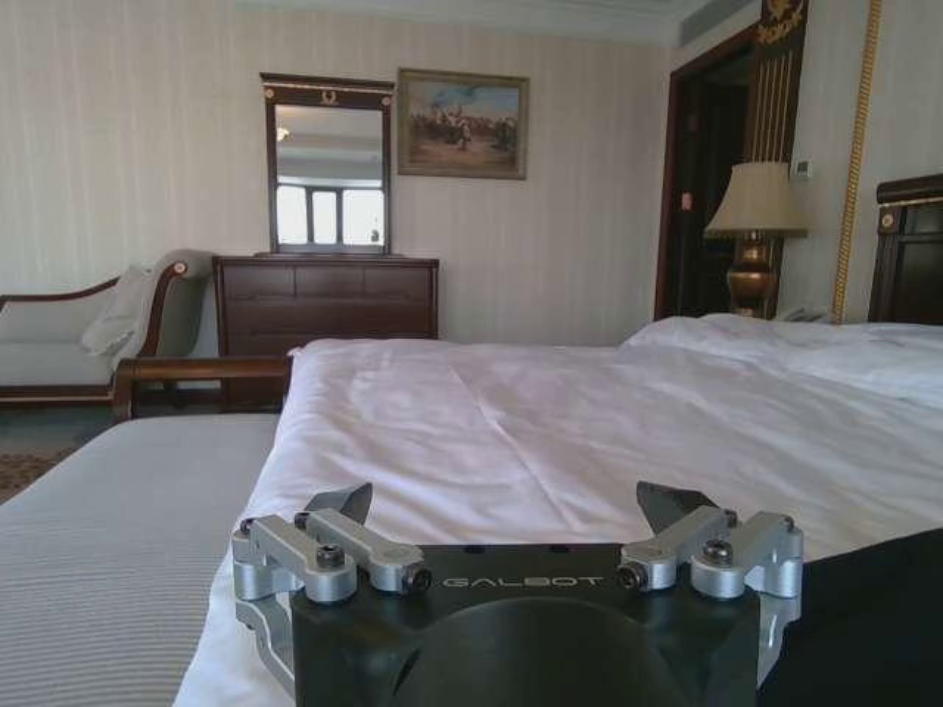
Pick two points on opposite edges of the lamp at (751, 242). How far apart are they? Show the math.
Physical size ≈ 59.3 cm
Edges: (731, 294), (783, 164)
Size in the image = √((783 − 731)² + (294 − 164)²) = 140 px
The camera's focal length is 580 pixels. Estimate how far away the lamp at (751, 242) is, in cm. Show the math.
Distance = focal length × physical size / size in the image = 580 × 59.3 / 140 = 245.7 cm
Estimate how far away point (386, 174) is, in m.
3.44
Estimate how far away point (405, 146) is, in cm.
346.4
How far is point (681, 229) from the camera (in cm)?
379.3
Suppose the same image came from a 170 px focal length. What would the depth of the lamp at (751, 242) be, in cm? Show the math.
Distance = focal length × physical size / size in the image = 170 × 59.3 / 140 = 72.0 cm
